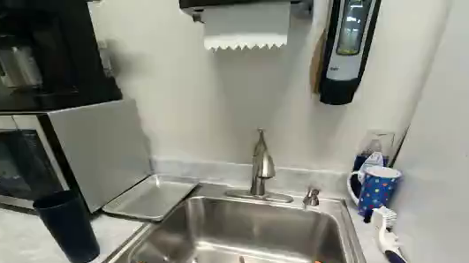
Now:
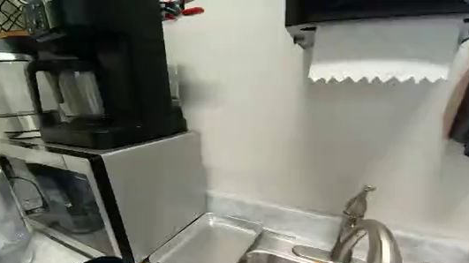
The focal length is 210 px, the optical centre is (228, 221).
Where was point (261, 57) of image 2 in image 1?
[177, 33]
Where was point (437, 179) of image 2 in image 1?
[313, 124]
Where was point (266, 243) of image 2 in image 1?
[202, 191]
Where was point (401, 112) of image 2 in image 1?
[282, 75]
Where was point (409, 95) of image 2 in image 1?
[284, 62]
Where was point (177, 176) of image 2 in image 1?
[118, 138]
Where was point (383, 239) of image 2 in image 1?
[264, 158]
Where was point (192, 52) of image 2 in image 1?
[118, 29]
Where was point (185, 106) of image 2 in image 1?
[118, 77]
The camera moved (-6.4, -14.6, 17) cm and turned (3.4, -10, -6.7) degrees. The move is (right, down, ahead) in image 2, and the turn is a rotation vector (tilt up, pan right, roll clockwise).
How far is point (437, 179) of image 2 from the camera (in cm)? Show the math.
Same point in image 1: (313, 124)
Lens distortion: too large to triangulate
Depth by eye: about 50.5 cm
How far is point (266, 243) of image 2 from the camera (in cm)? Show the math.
Same point in image 1: (202, 191)
Lens distortion: small
With the camera's turn undone = (202, 191) rotated by (-3.4, 10, 6.7) degrees = (242, 203)
Parallax in y = 203 - 243 = -40 px
Pixels from centre = 203 - 221 = -18 px
Depth = (focal length * move down - pixels from centre * move ahead) / parallax = (210 * (-14.6) - (-18) * 17) / (-40) = (-3066 - (-306)) / (-40) = -2760 / (-40) = 69.0 cm
